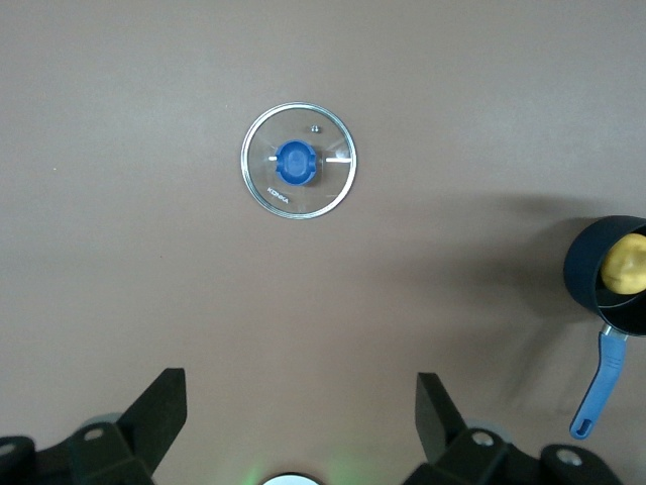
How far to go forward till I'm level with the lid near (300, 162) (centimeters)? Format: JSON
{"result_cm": 38.7}
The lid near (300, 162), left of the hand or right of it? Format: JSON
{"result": "left"}
